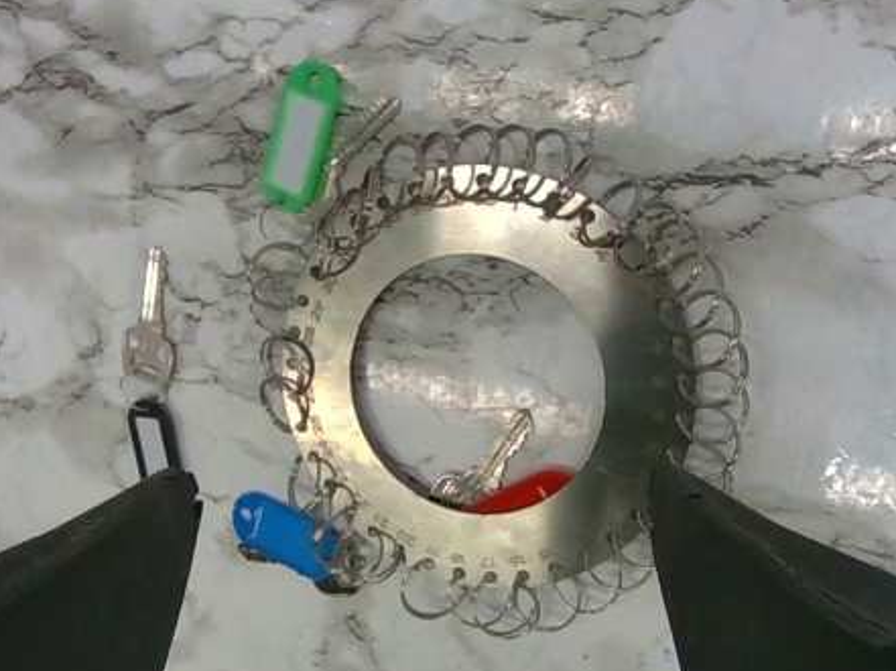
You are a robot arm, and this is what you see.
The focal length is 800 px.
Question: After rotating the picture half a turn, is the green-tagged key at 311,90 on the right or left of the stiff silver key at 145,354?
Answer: left

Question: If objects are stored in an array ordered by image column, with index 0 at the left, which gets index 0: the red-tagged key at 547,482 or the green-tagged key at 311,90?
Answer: the green-tagged key

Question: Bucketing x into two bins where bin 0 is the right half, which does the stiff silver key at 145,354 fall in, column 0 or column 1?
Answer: column 1

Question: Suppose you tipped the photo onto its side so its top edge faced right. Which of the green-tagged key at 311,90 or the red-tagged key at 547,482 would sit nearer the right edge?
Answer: the green-tagged key

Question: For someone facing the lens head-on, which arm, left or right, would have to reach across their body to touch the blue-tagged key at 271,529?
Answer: left

